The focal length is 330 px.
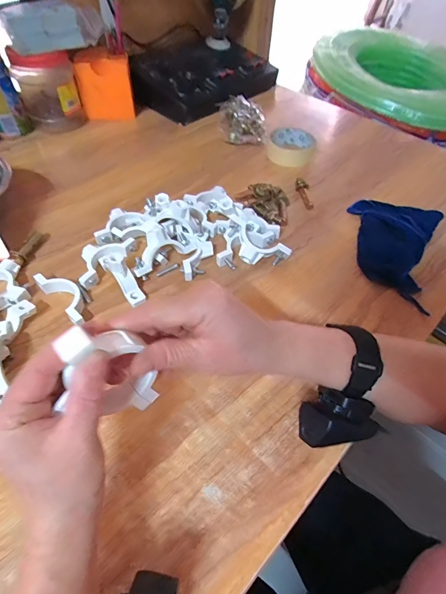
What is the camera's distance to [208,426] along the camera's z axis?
30.6 centimetres

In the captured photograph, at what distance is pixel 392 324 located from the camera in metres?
0.39

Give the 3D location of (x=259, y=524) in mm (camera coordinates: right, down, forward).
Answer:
(29, 181, 263)

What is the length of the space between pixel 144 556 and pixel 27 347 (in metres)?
0.22

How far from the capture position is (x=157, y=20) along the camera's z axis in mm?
726

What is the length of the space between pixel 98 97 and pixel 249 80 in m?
0.33

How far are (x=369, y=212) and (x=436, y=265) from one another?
11.6cm

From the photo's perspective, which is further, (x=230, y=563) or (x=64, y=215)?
(x=64, y=215)

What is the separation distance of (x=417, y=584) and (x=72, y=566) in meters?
0.24

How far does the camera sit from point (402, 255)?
0.44 meters

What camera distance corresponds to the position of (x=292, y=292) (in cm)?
41.4

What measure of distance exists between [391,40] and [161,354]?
4.515ft

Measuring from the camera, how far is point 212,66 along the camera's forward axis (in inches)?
32.71

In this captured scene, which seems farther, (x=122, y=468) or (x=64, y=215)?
(x=64, y=215)

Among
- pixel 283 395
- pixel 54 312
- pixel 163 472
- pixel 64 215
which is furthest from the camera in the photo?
pixel 64 215

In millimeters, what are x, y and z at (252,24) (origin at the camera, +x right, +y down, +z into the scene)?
(71, -650, 791)

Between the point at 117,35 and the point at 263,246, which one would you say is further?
the point at 117,35

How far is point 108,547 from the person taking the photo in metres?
0.25

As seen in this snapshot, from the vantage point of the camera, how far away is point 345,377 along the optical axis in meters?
0.27

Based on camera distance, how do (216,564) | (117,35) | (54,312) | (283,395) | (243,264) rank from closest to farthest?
(216,564), (283,395), (54,312), (243,264), (117,35)

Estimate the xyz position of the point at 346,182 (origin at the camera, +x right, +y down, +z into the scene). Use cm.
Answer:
(21.6, -20.0, 58.1)

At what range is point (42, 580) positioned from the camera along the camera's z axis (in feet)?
0.57

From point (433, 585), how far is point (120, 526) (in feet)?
0.74
